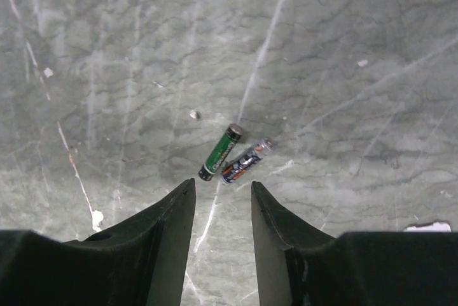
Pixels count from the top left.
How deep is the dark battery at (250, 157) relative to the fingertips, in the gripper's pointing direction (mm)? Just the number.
24
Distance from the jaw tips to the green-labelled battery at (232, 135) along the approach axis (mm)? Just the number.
30
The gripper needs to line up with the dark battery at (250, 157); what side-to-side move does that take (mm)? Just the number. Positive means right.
17
